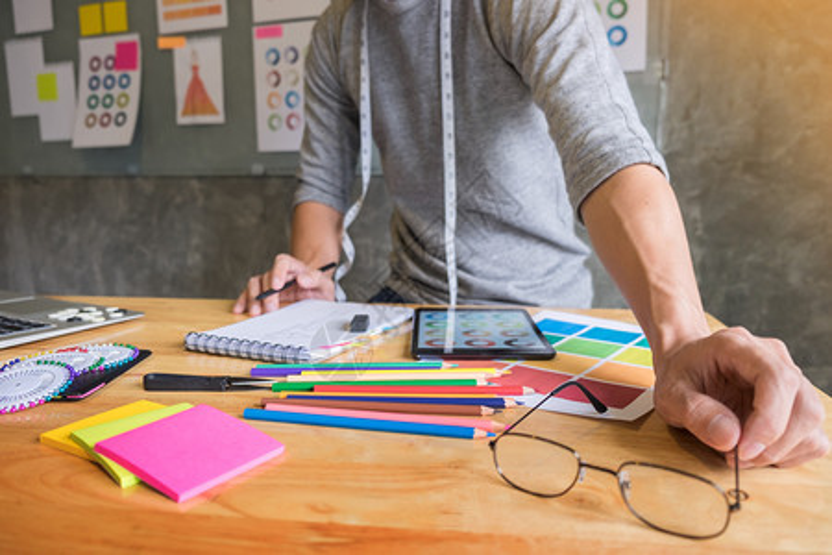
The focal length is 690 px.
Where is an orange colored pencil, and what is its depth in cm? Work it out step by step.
Pixel: (389, 407)
Opposite edges: (261, 402), (494, 411)
Size in pixels = sqrt((494 - 261)^2 + (411 - 402)^2) = 233 px
Physical size: about 15.9 cm
Depth = focal length * physical size / size in pixels = 690 * 15.9 / 233 = 47.1 cm
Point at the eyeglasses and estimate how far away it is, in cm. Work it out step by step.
Pixel: (633, 478)
Opposite edges: (490, 443), (738, 509)
Size in pixels = sqrt((738 - 490)^2 + (509 - 443)^2) = 257 px
Physical size: about 14.5 cm
Depth = focal length * physical size / size in pixels = 690 * 14.5 / 257 = 38.9 cm
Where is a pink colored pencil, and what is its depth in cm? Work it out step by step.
Pixel: (392, 417)
Opposite edges: (267, 406), (503, 426)
Size in pixels = sqrt((503 - 267)^2 + (426 - 406)^2) = 237 px
Physical size: about 15.7 cm
Depth = focal length * physical size / size in pixels = 690 * 15.7 / 237 = 45.7 cm
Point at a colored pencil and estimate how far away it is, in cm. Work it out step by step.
Pixel: (367, 424)
Opposite edges: (243, 413), (492, 435)
Size in pixels = sqrt((492 - 243)^2 + (435 - 413)^2) = 250 px
Physical size: about 16.3 cm
Depth = focal length * physical size / size in pixels = 690 * 16.3 / 250 = 45.0 cm
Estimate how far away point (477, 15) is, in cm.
90.2
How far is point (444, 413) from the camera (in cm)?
46.6
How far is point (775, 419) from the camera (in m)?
0.393
